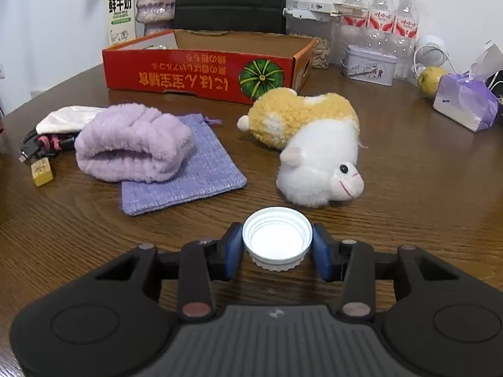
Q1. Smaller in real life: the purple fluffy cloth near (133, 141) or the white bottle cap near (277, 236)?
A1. white bottle cap

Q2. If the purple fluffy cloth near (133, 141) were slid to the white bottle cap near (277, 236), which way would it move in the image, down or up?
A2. down

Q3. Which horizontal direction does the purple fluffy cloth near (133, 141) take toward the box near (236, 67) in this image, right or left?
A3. right

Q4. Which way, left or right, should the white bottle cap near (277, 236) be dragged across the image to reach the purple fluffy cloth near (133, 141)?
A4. left

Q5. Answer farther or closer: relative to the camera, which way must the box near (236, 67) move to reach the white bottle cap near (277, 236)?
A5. closer

